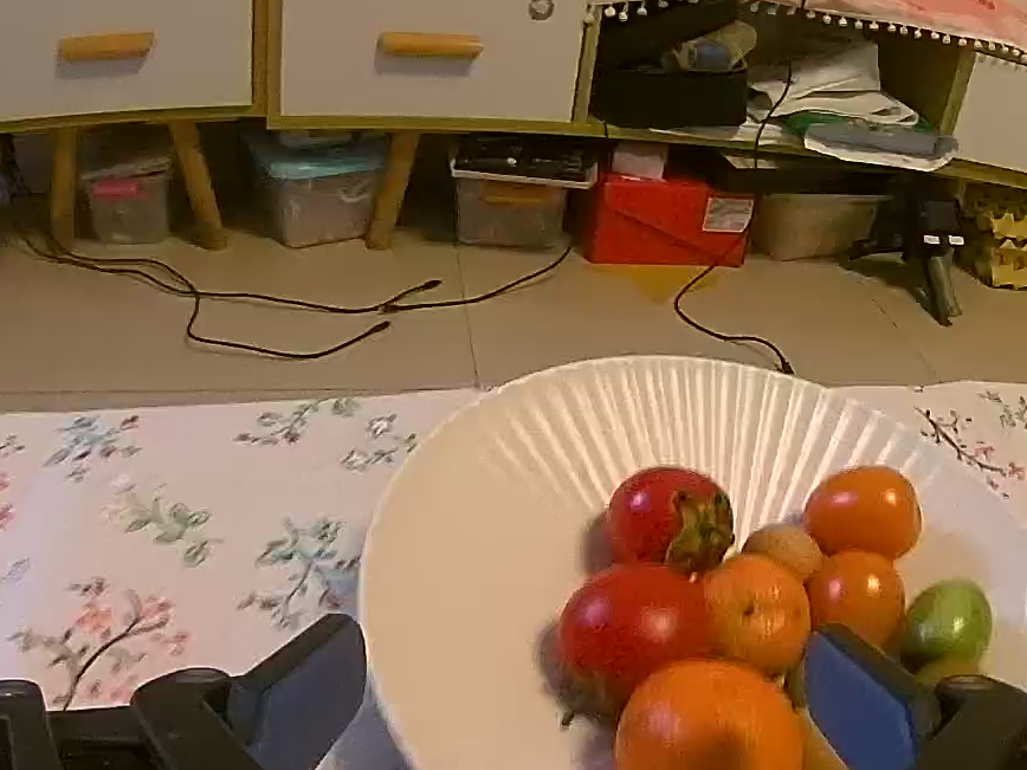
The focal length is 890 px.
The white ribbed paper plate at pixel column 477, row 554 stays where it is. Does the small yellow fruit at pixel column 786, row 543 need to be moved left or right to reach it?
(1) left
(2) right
1
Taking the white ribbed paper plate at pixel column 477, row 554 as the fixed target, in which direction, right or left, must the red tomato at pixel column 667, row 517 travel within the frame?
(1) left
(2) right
1
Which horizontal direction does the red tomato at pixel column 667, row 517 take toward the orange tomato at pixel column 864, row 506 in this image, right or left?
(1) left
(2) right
2
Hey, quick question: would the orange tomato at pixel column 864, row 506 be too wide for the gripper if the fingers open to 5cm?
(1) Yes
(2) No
2
